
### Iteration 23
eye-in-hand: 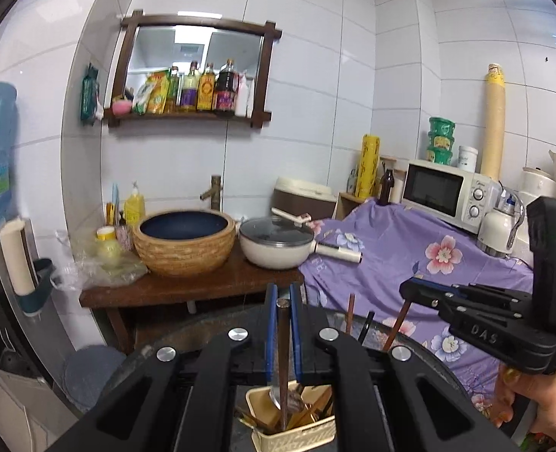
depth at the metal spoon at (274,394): 0.223 m

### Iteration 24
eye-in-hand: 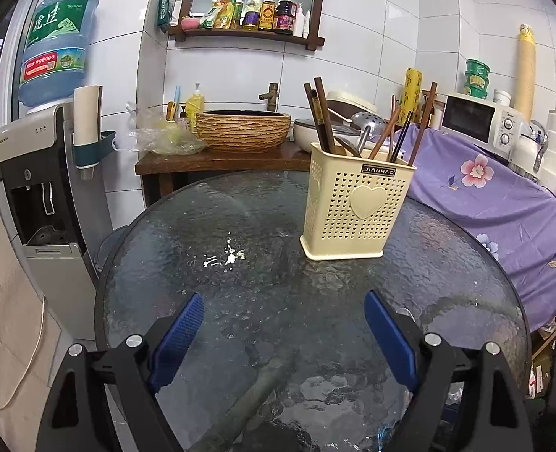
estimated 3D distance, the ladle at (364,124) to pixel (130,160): 0.785 m
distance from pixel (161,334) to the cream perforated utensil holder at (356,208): 0.278 m
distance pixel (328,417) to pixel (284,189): 0.489 m
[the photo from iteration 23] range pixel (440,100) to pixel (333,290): 1.311 m
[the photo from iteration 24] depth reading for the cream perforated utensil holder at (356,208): 0.301 m
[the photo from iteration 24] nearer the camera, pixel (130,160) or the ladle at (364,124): the ladle at (364,124)
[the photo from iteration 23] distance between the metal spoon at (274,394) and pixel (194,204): 0.967 m
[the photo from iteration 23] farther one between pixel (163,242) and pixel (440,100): pixel (440,100)
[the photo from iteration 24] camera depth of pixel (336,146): 0.299 m
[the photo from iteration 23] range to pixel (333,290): 0.830 m
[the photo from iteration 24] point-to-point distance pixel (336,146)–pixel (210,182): 0.371 m
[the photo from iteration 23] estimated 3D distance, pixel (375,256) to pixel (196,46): 1.227 m
